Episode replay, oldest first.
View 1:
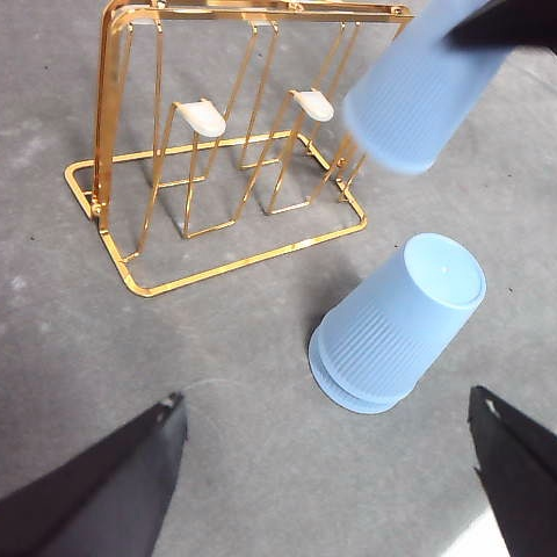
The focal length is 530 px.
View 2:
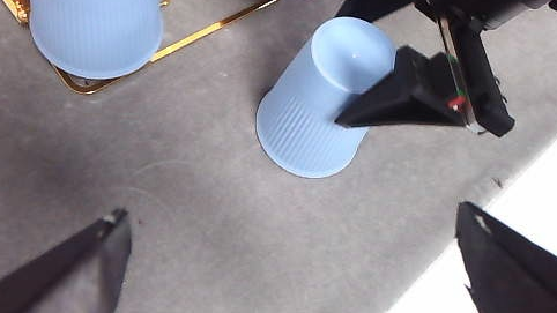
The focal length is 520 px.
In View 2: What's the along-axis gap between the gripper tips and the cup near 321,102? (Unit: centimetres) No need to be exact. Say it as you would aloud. nineteen centimetres
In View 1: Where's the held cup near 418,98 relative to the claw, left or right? right
